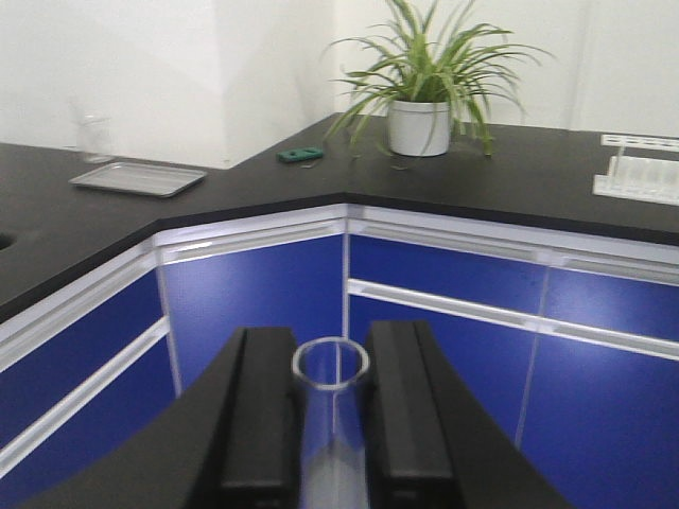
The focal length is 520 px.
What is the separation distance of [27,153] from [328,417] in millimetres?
1466

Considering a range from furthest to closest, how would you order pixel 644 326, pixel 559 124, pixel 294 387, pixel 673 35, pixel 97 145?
1. pixel 559 124
2. pixel 673 35
3. pixel 97 145
4. pixel 644 326
5. pixel 294 387

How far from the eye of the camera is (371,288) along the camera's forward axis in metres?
1.169

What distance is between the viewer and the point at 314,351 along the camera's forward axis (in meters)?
0.113

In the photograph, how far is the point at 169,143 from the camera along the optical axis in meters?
1.218

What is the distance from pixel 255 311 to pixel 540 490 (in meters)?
1.058

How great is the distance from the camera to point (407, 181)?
1.108 meters

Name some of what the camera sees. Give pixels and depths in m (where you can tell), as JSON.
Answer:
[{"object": "white perforated rack", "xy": [642, 175], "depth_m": 1.009}, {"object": "slim clear glass tube", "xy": [320, 457]}]

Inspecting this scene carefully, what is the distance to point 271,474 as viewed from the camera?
0.077 meters

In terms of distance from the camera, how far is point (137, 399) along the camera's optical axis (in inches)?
38.53

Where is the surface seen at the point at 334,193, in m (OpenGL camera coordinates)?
(0.011, 0.079, -1.046)

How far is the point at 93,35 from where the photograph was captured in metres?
1.174

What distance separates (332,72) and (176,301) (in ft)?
3.305

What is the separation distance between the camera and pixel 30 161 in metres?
1.265

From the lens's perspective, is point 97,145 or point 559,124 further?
point 559,124

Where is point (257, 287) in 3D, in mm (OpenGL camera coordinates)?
(-150, -115, -1083)

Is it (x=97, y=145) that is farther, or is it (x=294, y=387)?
(x=97, y=145)

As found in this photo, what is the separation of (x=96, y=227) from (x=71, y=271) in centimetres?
14.5
